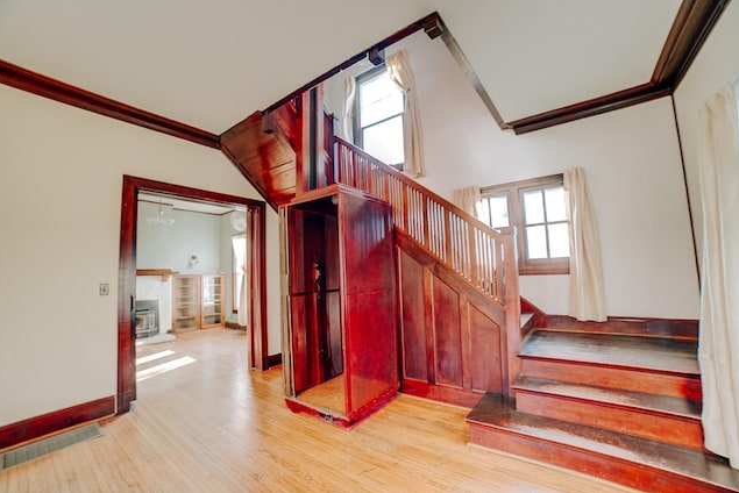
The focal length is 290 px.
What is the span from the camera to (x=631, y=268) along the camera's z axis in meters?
3.16

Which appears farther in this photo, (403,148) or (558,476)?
(403,148)

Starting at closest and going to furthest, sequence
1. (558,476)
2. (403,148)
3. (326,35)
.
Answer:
(558,476), (326,35), (403,148)

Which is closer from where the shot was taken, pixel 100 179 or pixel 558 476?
pixel 558 476

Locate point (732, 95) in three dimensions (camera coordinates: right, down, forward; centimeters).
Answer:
(206, -86, 166)

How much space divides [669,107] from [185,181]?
5.29m

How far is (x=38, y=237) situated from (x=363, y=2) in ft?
10.7

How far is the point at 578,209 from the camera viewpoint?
10.9 feet

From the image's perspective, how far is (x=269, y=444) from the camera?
230 centimetres

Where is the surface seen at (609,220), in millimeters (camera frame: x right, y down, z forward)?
(2681, -294, 3277)

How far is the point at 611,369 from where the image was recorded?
2281mm

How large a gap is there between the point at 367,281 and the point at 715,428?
241 centimetres

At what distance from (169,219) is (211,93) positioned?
5.50 meters

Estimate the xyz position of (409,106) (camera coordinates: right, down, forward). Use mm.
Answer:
(646, -2303, 4806)

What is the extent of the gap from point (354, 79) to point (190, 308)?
683 cm

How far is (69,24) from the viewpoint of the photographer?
201 cm

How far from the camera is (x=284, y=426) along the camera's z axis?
259cm

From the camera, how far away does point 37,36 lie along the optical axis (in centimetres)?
210

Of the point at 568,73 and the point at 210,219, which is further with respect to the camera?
the point at 210,219

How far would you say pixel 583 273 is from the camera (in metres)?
3.26

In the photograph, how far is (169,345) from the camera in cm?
592

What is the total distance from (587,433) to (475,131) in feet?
11.9

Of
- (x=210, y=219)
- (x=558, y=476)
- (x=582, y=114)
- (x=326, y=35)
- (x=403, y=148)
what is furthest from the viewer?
(x=210, y=219)
